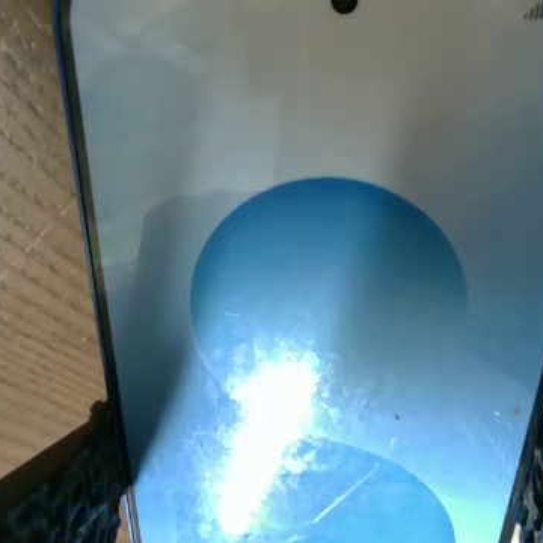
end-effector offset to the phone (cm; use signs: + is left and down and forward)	(-0.4, -5.6, 0.2)
